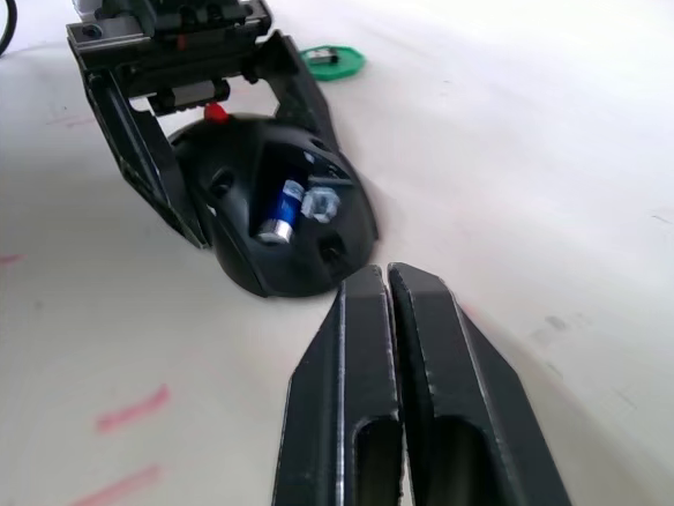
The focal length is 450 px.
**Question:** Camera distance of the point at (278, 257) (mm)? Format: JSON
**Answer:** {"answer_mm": 156}

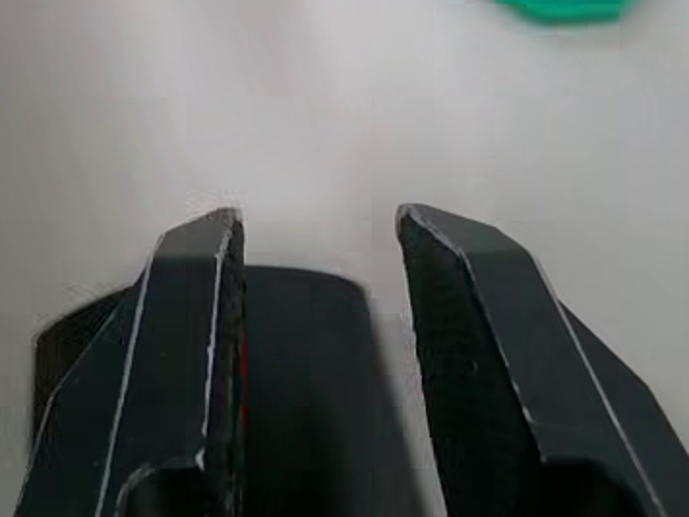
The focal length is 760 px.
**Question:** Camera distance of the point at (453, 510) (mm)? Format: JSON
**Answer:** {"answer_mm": 80}

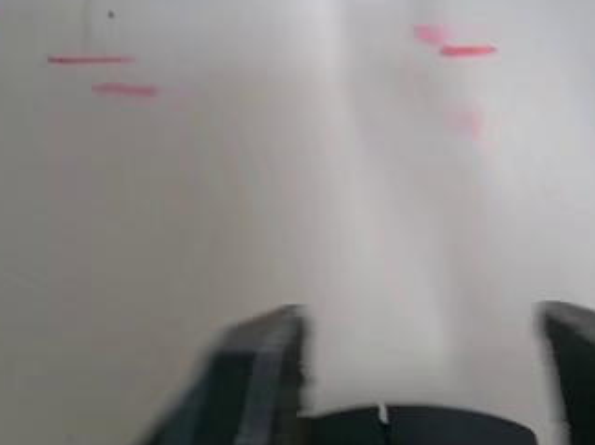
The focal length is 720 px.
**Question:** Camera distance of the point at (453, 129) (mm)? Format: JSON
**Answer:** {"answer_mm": 180}

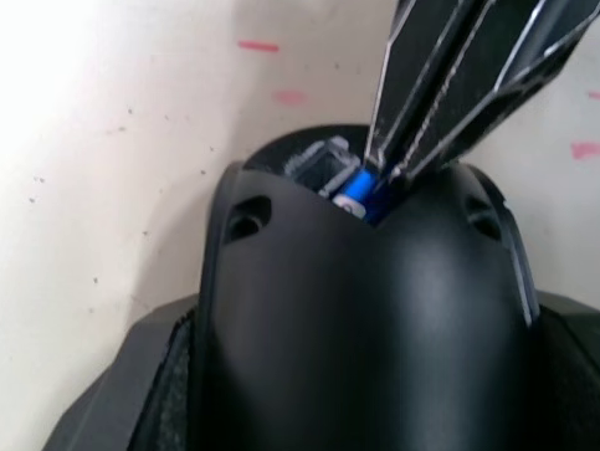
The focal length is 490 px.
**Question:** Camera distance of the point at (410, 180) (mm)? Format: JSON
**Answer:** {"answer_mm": 88}

